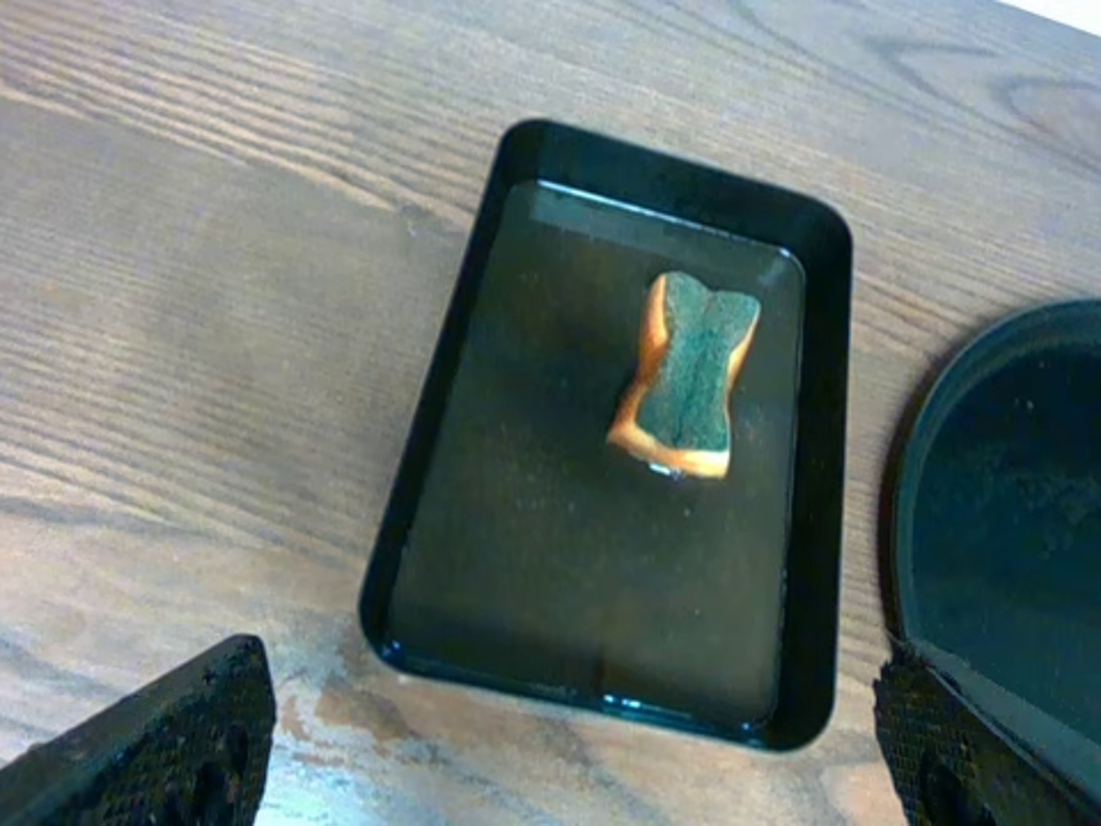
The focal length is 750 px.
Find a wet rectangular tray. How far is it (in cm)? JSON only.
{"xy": [588, 583], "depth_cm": 32.6}
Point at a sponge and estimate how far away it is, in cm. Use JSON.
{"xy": [670, 425], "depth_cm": 33.2}
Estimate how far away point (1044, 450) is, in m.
0.401
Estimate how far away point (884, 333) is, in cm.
41.4
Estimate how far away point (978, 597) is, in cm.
35.9
